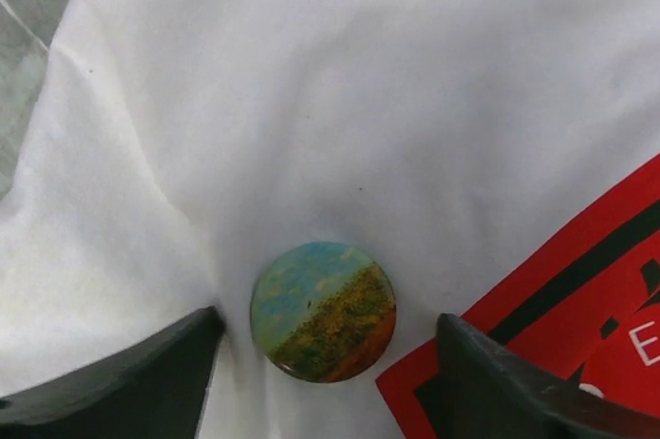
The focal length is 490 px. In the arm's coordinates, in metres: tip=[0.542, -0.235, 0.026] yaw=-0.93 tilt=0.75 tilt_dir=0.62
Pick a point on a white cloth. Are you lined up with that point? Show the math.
White cloth: pixel (425, 115)
Where the gripper would land if lowered straight down: (325, 322)
Offset right in the picture ≈ 0.028 m
Offset up in the picture ≈ 0.061 m
Picture right, in the arm's axes = (cos(yaw), sin(yaw)) = (cos(-0.93), sin(-0.93)) = (0.598, -0.802)
Picture up, in the arm's axes = (-sin(yaw), cos(yaw)) = (0.802, 0.598)
Move = offset right * picture right + offset up * picture up = 0.028 * (0.598, -0.802) + 0.061 * (0.802, 0.598) = (0.066, 0.014) m
New position = tip + move = (0.542, -0.235) + (0.066, 0.014) = (0.608, -0.221) m
Distance to move = sqrt(0.066^2 + 0.014^2) = 0.067 m
Lined up (within 0.02 m)? 0.067 >= 0.02, so no
